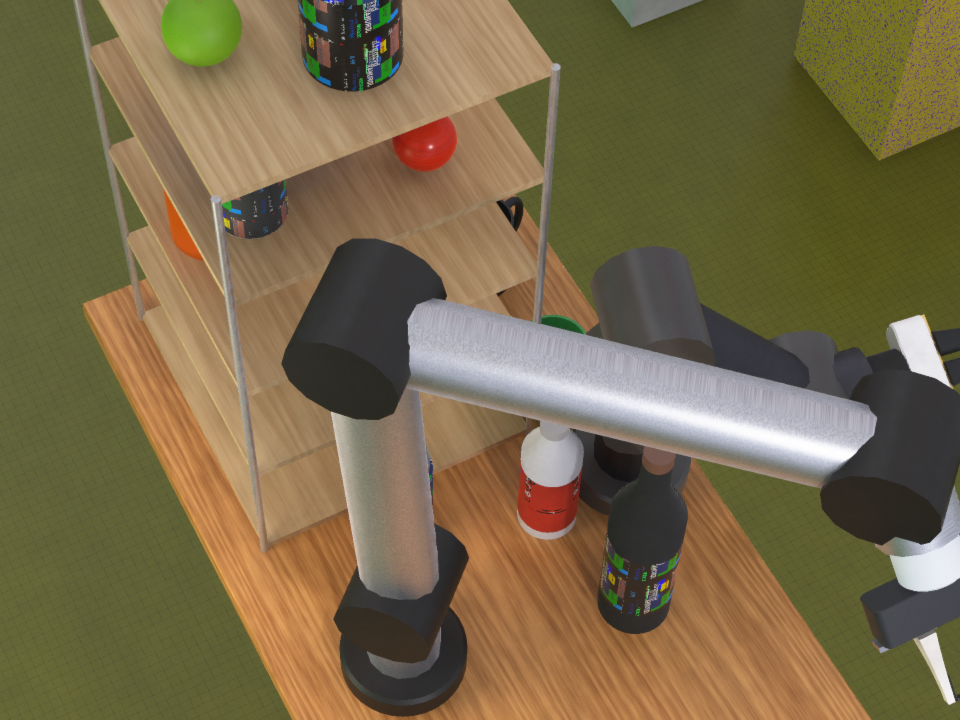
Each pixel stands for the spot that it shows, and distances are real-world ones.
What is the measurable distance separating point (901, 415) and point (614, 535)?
43.8 centimetres

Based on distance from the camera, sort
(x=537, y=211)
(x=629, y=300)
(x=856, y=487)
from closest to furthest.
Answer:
1. (x=856, y=487)
2. (x=629, y=300)
3. (x=537, y=211)

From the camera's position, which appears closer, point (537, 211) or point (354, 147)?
point (354, 147)

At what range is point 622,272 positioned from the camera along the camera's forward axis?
2004mm

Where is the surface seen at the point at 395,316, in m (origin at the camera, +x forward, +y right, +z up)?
(1.601, -0.065, 0.034)

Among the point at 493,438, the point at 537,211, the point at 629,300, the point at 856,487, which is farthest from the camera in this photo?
the point at 537,211

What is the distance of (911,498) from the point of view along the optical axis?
63.65 inches

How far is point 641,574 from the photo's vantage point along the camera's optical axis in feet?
6.674

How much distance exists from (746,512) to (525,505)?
3.705ft

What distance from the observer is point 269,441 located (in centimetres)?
208.2

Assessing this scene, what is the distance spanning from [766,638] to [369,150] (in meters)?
0.665

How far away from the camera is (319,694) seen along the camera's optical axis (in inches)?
82.61

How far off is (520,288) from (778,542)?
3.234 ft

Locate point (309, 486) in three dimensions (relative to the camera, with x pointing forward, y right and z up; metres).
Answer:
(2.223, -0.183, -0.136)

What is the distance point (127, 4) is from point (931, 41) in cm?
191.6

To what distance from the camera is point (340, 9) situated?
5.484 ft

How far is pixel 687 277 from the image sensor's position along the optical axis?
201.6 cm

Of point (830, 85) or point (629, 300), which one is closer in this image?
point (629, 300)

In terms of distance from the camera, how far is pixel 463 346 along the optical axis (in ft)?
5.287

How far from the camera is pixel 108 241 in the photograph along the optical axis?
3.500 metres

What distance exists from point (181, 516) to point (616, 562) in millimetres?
1312

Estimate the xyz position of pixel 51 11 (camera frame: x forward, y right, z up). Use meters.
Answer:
(3.789, -0.784, 0.637)
